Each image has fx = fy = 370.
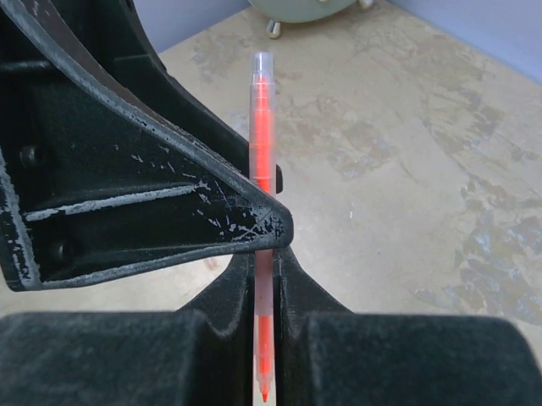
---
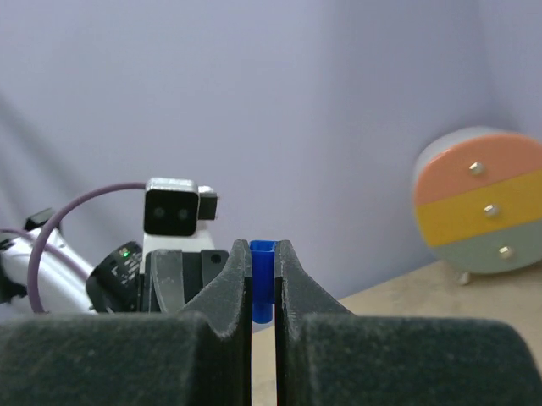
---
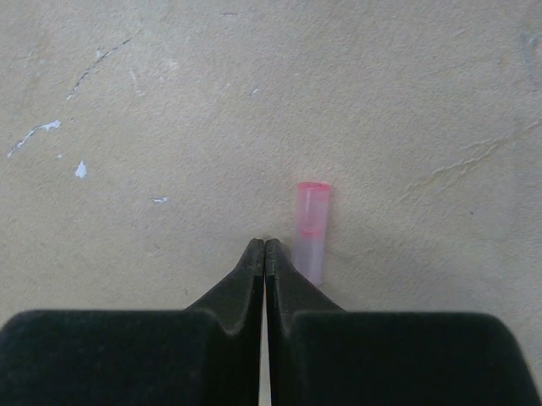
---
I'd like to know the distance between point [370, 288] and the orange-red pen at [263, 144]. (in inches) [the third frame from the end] 10.9 in
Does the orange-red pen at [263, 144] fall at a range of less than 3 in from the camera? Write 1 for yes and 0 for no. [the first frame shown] 0
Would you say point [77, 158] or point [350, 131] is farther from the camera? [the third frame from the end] Point [350, 131]
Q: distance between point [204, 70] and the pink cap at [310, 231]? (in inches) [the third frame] 3.0 in
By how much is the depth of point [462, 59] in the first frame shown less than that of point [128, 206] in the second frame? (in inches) 10.4 in
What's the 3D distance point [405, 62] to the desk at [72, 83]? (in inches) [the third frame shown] 5.1 in
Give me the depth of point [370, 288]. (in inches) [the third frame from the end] 14.5 in
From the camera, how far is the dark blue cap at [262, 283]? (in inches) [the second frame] 4.6 in
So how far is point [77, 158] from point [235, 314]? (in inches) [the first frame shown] 2.7 in
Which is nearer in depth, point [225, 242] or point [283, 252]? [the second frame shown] Point [283, 252]
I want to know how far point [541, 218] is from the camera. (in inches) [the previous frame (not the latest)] 22.9 in
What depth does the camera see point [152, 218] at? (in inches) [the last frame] 6.1 in
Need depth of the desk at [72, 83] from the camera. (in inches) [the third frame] 5.8 in
